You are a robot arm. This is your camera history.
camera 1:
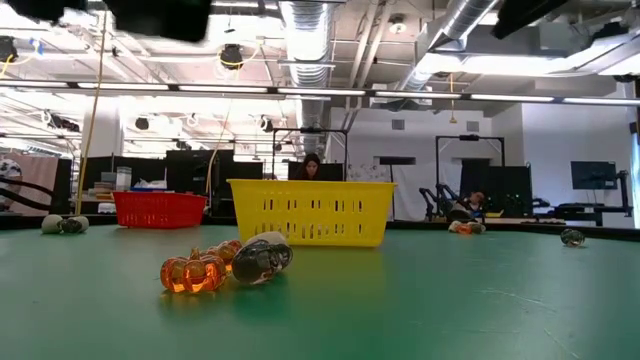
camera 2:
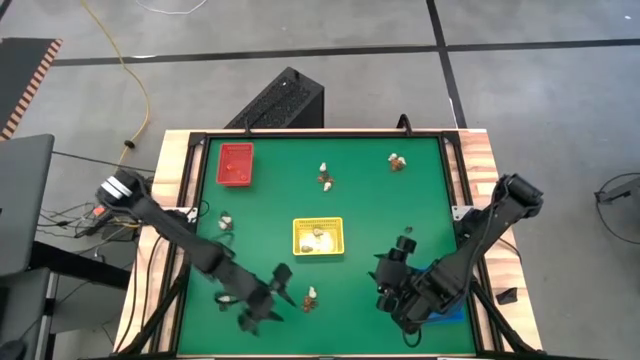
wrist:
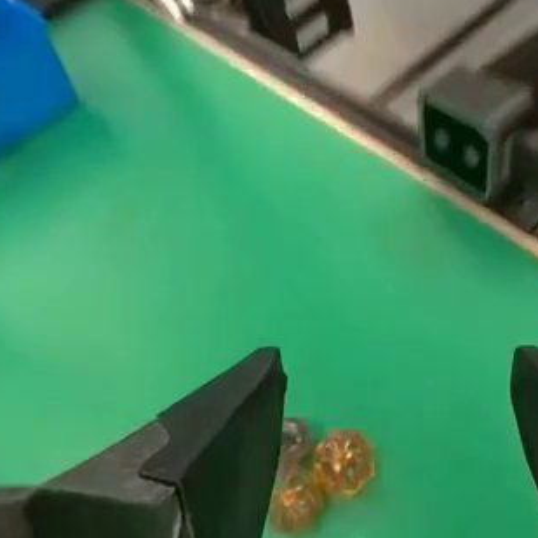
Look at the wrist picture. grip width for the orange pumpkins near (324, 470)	0.9 inches
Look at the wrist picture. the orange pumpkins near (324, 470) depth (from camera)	8.1 inches
